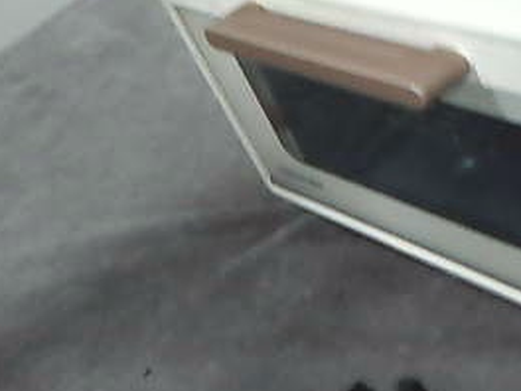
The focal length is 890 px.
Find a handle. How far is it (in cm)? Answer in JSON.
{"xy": [370, 66], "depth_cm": 34.3}
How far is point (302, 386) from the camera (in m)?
0.485
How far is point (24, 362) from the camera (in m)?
0.567
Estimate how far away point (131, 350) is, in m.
0.546
